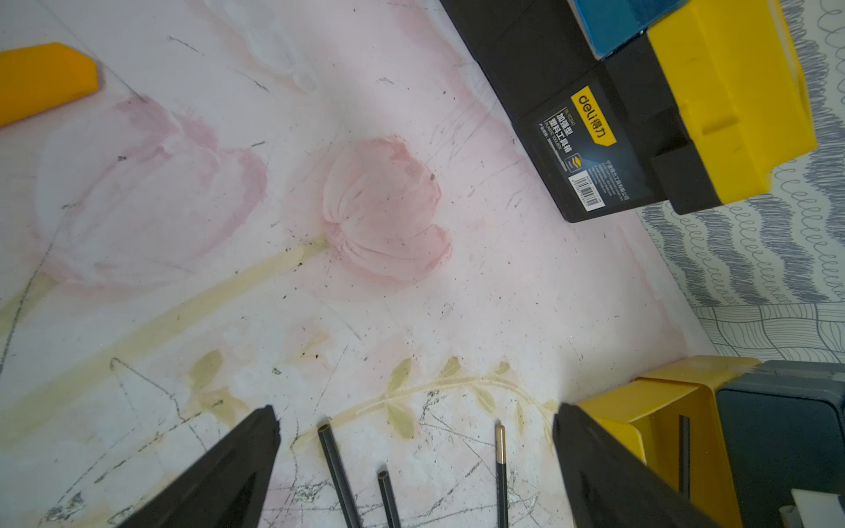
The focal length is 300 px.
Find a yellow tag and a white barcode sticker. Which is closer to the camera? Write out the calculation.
Yellow tag: at (585, 101), depth ≈ 26.4 cm
White barcode sticker: at (582, 182), depth ≈ 30.7 cm
Comparison: 26.4 < 30.7
Answer: yellow tag
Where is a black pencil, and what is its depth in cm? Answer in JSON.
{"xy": [324, 431], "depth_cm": 17.3}
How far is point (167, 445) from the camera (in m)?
0.141
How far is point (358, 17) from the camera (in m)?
0.245
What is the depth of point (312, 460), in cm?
17.1
